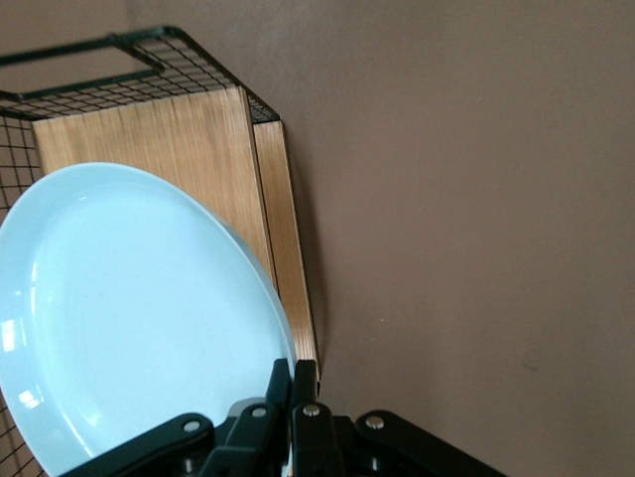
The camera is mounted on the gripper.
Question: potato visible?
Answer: No

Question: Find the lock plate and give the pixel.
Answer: Not in the image

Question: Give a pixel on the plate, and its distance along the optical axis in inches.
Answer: 130,317, 7.7 inches

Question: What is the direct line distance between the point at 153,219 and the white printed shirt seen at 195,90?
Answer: No white printed shirt in this image

